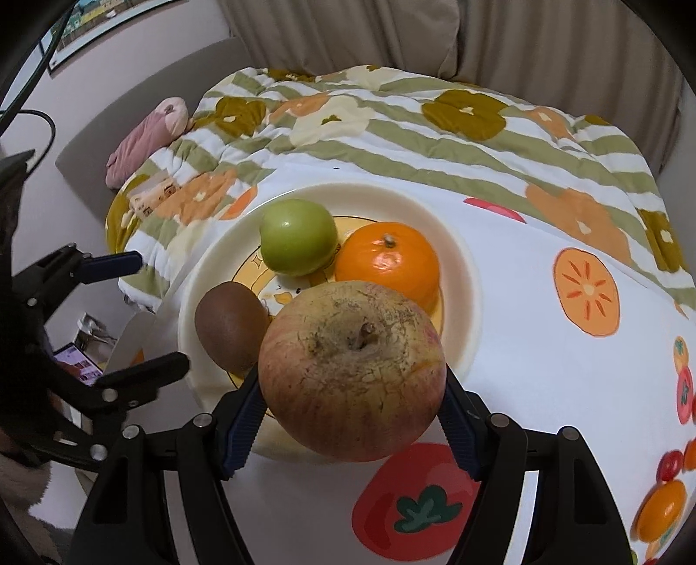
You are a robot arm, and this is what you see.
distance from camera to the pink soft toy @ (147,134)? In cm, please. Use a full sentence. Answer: From the lens, the pink soft toy @ (147,134) is about 58.9 centimetres away.
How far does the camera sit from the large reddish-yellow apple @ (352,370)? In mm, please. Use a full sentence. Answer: In this image, the depth of the large reddish-yellow apple @ (352,370) is roughly 74 millimetres.
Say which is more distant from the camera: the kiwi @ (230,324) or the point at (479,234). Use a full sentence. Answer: Comparing how far the kiwi @ (230,324) and the point at (479,234) are from the camera, the farther is the point at (479,234).
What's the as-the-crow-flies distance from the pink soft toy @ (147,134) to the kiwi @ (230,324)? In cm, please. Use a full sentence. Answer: The actual distance between the pink soft toy @ (147,134) and the kiwi @ (230,324) is close to 95.1 centimetres.
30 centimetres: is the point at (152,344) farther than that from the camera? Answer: no
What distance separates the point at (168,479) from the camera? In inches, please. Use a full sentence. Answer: In this image, the depth of the point at (168,479) is roughly 5.3 inches.
